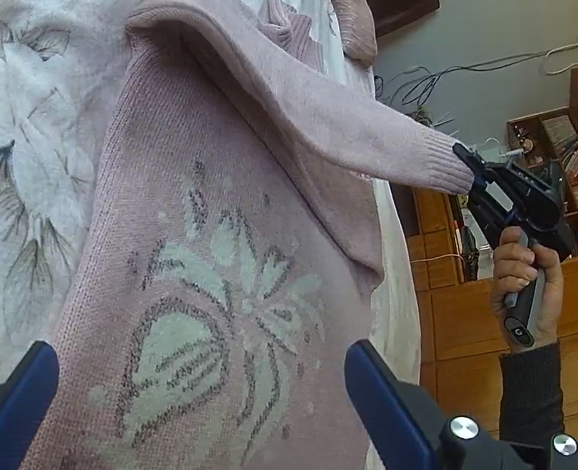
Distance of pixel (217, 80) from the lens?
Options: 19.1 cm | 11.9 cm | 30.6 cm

30.6 cm

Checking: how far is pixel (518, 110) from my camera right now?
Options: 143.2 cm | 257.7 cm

257.7 cm

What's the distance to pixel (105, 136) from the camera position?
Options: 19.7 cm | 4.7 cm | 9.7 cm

19.7 cm

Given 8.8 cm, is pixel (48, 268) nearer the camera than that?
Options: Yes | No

No

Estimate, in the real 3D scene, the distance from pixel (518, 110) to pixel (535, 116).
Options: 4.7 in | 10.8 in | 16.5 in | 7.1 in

7.1 in

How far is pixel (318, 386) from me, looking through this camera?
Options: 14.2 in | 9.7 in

14.2 in

